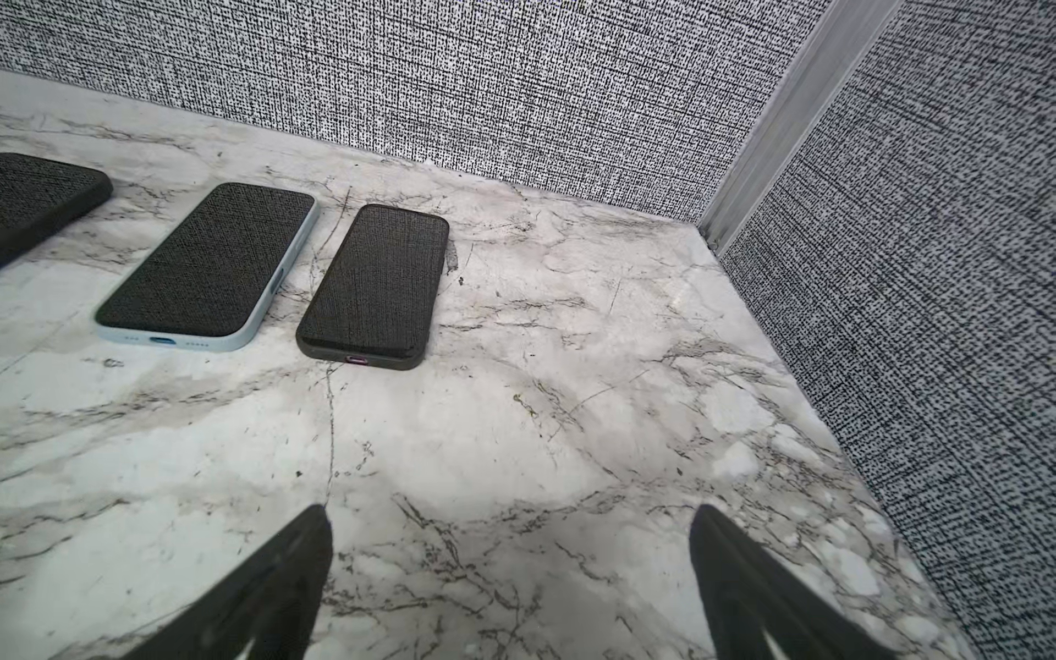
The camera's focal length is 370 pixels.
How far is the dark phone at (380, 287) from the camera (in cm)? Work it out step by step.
Actual size ≈ 7.5 cm
Edges: (324, 276), (435, 299)
Size in the image = √((435 − 324)² + (299 − 276)²) = 113 px
Distance from the camera = focal length × actual size ÷ size in the image = 370 × 7.5 ÷ 113 = 24.6 cm
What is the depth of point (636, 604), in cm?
16.7
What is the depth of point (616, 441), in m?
0.224
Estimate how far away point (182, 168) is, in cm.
31.7
